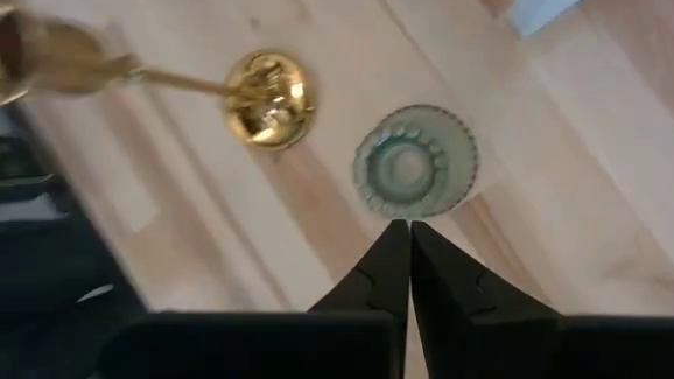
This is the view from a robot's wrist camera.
From the hand's current position, the gold holder at (55, 60) is to the left.
The distance between the camera and the gold holder at (55, 60) comes out to 13 cm.
The gripper-frame vertical offset from the gripper line to the gold holder at (55, 60) comes out to 5 cm up.
